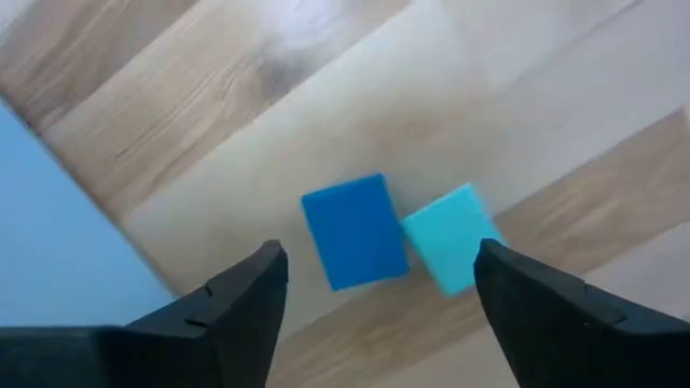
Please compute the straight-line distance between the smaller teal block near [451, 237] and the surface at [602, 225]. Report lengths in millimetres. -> 72 mm.
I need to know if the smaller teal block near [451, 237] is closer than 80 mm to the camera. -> Nope.
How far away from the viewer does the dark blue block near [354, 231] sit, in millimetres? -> 129 mm.
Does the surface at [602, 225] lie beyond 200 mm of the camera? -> Nope.
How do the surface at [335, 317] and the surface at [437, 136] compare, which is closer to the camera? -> The surface at [437, 136].
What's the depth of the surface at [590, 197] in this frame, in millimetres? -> 144 mm.
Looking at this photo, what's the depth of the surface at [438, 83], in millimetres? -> 131 mm.
